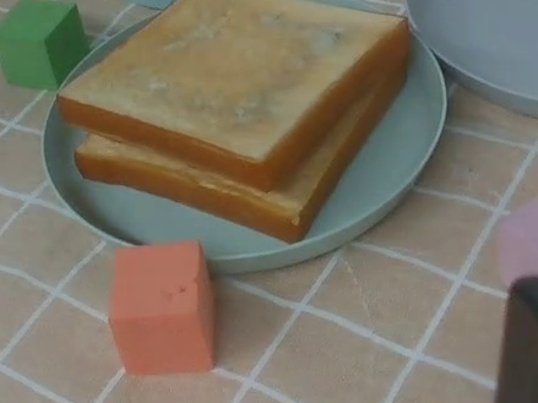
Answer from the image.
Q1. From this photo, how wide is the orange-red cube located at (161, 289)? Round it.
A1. 4 cm

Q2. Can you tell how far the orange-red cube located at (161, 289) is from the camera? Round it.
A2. 42 cm

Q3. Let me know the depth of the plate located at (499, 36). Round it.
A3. 54 cm

